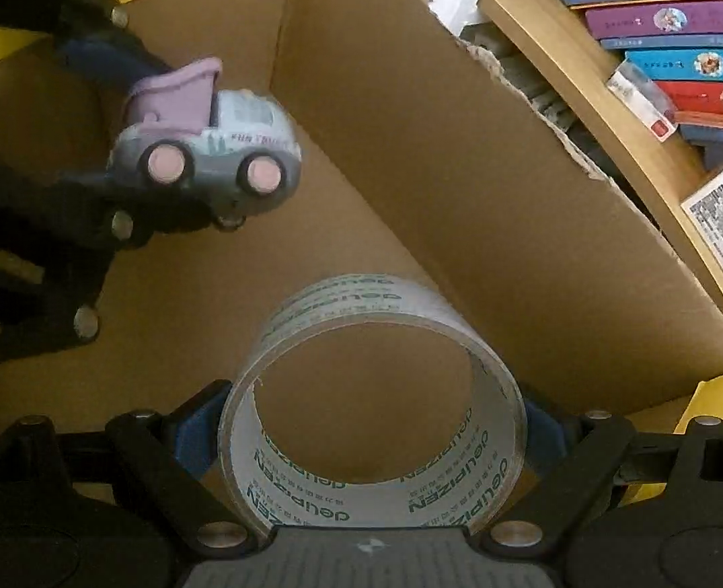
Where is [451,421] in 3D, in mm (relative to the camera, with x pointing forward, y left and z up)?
(211, -39, -55)

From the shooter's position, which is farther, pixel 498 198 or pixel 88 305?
pixel 498 198

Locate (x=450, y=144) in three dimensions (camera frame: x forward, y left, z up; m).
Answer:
(0.172, -0.032, 0.053)

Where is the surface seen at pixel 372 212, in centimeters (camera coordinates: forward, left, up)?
(23.8, -0.5, 3.9)

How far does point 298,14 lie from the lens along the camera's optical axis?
193 millimetres

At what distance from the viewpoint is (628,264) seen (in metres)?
0.140

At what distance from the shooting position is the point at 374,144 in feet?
0.681

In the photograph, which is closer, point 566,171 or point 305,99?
point 566,171

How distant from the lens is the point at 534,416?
4.25 inches

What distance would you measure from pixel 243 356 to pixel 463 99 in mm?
131

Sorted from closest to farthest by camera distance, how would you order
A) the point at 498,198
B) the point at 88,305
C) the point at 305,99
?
the point at 88,305 < the point at 498,198 < the point at 305,99

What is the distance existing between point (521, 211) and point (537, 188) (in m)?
0.012

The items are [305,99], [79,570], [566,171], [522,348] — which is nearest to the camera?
[79,570]

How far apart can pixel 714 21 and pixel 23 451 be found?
0.366 meters

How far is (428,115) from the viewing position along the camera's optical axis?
17.1 centimetres

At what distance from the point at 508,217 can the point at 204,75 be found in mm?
111

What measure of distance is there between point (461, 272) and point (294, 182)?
3.62 inches

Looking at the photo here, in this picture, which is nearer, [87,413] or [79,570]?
[79,570]

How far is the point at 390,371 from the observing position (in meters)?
0.213

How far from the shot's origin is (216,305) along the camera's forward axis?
207 mm

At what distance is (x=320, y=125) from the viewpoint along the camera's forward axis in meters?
0.233

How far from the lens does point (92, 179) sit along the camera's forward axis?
102 millimetres

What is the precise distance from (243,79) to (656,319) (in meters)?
0.209
